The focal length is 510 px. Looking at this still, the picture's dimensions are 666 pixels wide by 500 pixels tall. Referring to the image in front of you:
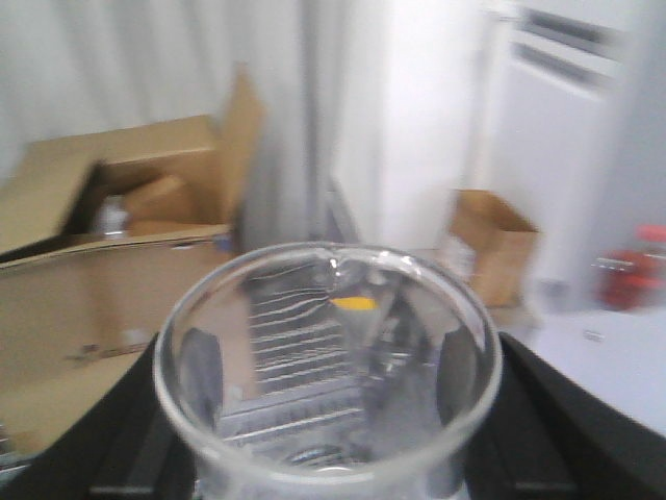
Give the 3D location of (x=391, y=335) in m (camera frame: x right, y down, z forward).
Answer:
(0.014, 0.025, 0.124)

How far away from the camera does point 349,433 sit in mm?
127

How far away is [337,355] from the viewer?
224 millimetres

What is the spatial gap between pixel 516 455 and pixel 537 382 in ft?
0.048

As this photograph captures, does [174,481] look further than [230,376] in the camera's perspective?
No

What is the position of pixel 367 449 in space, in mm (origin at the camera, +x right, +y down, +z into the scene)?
(8, 50, 120)

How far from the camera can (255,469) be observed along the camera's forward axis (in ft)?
0.251

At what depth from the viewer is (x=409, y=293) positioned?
11.4 centimetres

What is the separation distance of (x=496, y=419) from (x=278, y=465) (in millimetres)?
36

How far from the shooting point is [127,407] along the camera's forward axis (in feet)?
0.280

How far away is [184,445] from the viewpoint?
0.086 m

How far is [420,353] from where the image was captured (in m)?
0.116

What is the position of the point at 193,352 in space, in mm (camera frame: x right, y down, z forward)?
(-27, 23, 101)

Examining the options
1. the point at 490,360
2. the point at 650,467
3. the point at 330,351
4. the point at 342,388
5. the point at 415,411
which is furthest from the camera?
the point at 342,388

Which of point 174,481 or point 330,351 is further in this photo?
point 330,351

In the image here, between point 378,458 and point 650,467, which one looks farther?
point 378,458

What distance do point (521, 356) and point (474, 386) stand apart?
11 millimetres

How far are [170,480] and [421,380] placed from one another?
2.27 inches

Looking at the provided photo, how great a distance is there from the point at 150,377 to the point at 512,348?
0.067 metres

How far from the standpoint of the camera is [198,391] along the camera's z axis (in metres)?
0.098

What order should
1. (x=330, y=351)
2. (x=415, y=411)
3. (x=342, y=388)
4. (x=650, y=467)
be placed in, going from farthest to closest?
(x=342, y=388) → (x=330, y=351) → (x=415, y=411) → (x=650, y=467)

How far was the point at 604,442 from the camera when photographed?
6.9 centimetres

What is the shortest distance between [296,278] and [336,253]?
1.1 cm
